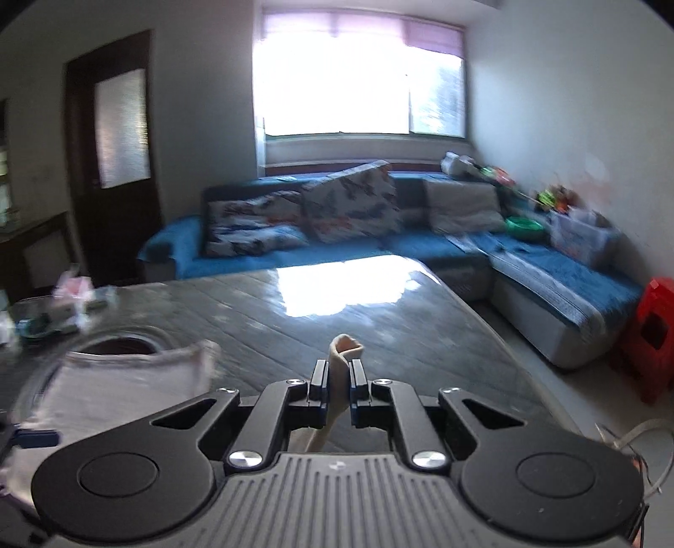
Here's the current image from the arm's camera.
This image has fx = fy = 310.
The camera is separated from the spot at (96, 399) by 30.6 centimetres.
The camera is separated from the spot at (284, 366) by 38.6 centimetres.
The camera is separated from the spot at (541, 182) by 193.6 centimetres.
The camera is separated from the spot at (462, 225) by 199.5 centimetres.
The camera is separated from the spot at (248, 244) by 171.4 centimetres.
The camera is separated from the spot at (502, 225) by 194.7 centimetres.
